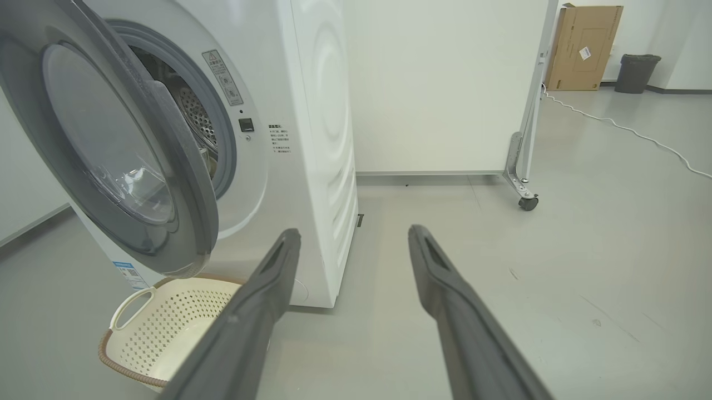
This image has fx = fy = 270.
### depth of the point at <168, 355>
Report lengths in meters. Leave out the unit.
0.608

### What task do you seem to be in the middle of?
Probably loading or unloading laundry.

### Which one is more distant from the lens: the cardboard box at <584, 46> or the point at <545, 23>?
cardboard box at <584, 46>

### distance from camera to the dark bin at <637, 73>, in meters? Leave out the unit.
2.310

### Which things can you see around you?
I can see a front-loading washing machine, a plastic basket, a white panel on a wheeled stand, a cardboard box, a dark bin and a white cable.

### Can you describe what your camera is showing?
My two gripper fingers point out over a smooth grey floor, with an open white front-loader and a cream basket on the left and a white panel on a wheeled stand behind.

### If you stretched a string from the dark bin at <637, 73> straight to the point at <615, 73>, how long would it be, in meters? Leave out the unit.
0.193

